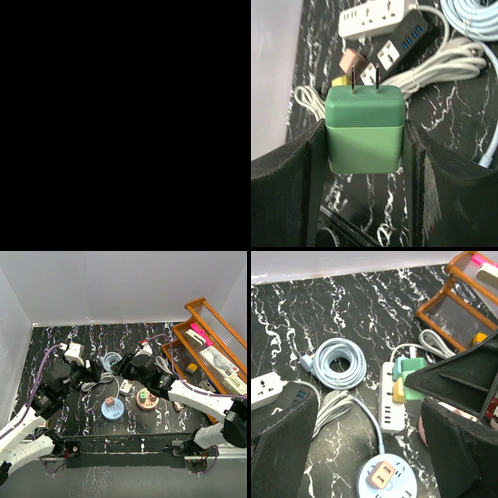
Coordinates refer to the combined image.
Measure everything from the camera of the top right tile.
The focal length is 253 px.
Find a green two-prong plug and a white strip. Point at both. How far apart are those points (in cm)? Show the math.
Green two-prong plug: pixel (365, 144), depth ≈ 13.5 cm
White strip: pixel (377, 16), depth ≈ 41.3 cm
Difference in the image plane ≈ 15.6 cm
Depth difference = 41.3 - 13.5 = 27.8 cm
Distance = sqrt(difference in the image plane^2 + depth difference^2) = sqrt(15.6^2 + 27.8^2) = 31.9 cm
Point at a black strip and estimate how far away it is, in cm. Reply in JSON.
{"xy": [402, 42], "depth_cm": 37.1}
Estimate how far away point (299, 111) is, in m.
0.625
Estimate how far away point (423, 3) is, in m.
0.389
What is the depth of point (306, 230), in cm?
9.2
